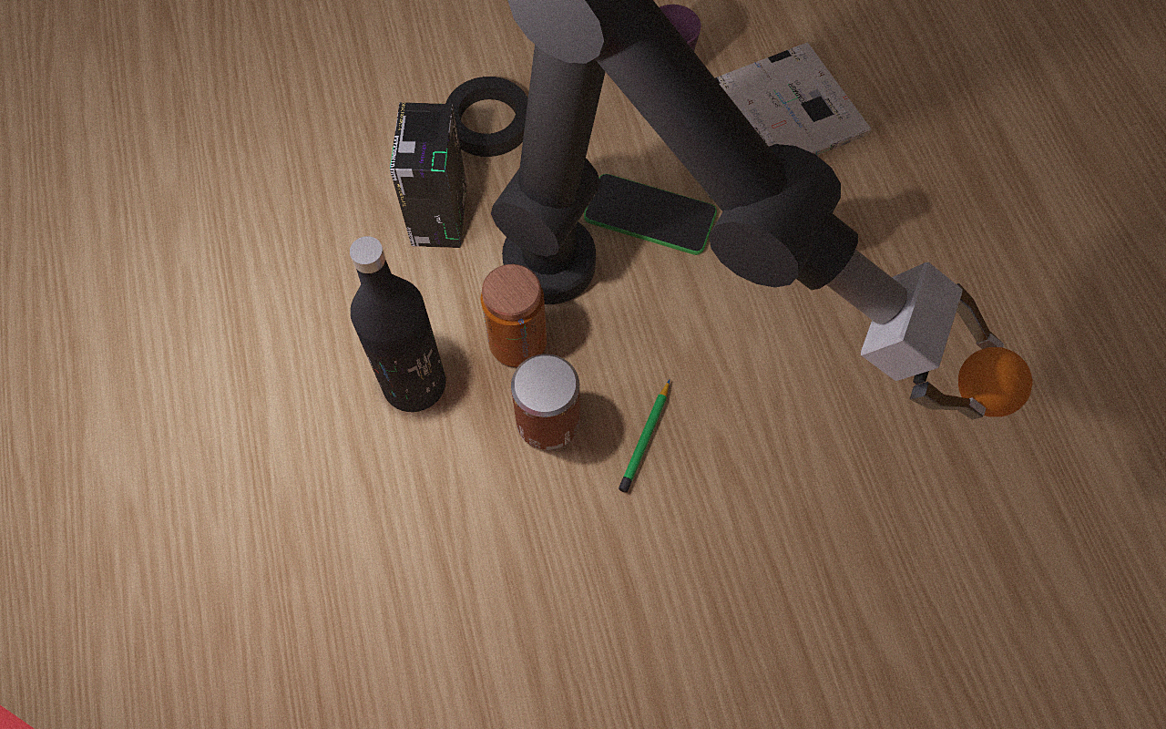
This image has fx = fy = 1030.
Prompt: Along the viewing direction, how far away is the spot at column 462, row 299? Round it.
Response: 1.3 m

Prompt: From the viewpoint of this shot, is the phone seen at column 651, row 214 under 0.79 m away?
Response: no

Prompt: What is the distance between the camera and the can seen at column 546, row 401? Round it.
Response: 1.1 m

